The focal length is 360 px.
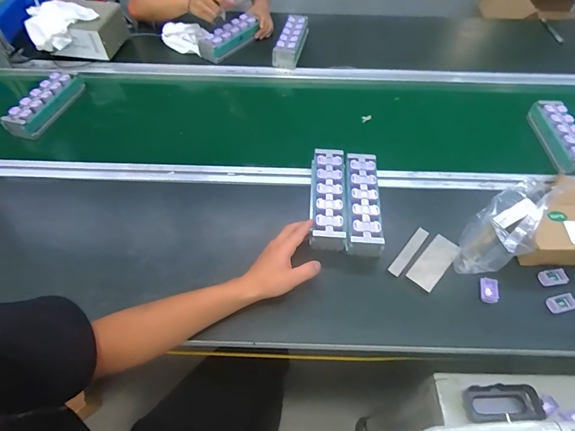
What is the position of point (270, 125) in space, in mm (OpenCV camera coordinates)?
(-50, -262, 1034)

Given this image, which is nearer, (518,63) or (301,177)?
(301,177)

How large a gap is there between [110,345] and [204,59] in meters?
0.726

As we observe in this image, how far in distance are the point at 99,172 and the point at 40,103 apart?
226 mm

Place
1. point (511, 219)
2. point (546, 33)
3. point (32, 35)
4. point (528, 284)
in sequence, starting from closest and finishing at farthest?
point (511, 219)
point (528, 284)
point (32, 35)
point (546, 33)

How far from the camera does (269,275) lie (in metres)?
0.501

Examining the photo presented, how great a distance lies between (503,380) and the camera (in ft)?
1.829

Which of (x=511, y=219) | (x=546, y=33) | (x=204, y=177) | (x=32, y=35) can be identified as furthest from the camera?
(x=546, y=33)

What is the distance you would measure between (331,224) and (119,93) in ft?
2.311

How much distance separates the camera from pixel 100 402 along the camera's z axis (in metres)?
1.030

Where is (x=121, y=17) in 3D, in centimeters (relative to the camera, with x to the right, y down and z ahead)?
(-41.3, -49.5, 88.7)

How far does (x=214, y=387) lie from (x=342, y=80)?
74.0 centimetres

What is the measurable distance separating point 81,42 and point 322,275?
2.578 ft

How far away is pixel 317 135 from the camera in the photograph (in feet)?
3.386

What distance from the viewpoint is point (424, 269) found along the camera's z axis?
56.6cm

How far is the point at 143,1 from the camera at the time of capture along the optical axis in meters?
0.910

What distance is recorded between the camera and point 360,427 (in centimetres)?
105.9

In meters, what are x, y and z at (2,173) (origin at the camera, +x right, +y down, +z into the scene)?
(-0.536, -0.079, 0.667)

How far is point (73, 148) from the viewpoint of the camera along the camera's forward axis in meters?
1.040

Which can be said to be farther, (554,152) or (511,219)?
(554,152)

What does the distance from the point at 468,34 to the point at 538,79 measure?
16.28 inches

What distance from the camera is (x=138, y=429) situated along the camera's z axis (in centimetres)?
59.3

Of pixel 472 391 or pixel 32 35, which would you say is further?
pixel 32 35
